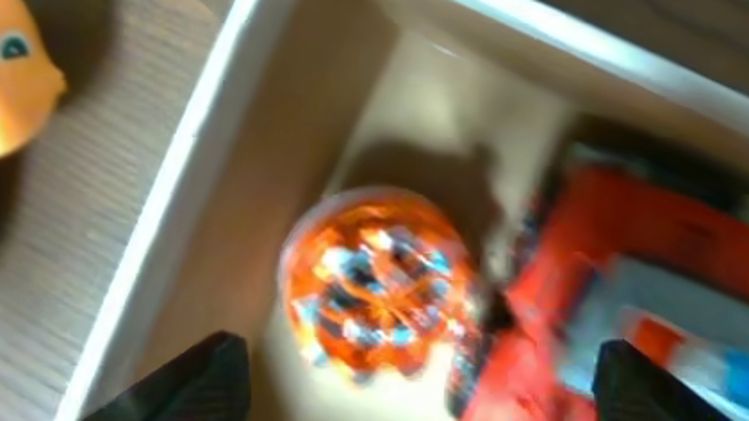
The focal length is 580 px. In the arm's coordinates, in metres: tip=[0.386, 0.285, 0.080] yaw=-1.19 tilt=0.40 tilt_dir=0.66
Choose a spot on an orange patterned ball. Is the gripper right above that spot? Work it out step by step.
Orange patterned ball: at (378, 280)
Where the gripper would land: (445, 289)
Offset right in the image: about -0.017 m
Offset up in the image: about 0.003 m
Image right, in the arm's axes = (cos(yaw), sin(yaw)) = (cos(-1.19), sin(-1.19)) = (0.372, -0.928)
Image up, in the arm's axes = (-sin(yaw), cos(yaw)) = (0.928, 0.372)
Move = offset right * image right + offset up * image up = -0.017 * (0.372, -0.928) + 0.003 * (0.928, 0.372) = (-0.004, 0.017) m
Goal = tip + move = (0.386, 0.285) + (-0.004, 0.017) = (0.382, 0.302) m
Distance to move = sqrt((-0.004)^2 + 0.017^2) = 0.017 m
Lined up (within 0.02 m)? 0.017 < 0.02, so yes
